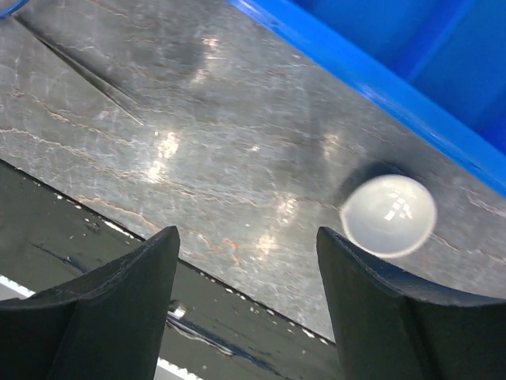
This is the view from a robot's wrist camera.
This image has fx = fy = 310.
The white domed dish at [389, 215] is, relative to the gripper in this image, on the right.
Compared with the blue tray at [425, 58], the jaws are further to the left in the image.
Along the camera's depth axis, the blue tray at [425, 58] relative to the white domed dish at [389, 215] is closer.
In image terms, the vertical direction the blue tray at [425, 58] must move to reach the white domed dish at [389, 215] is down.
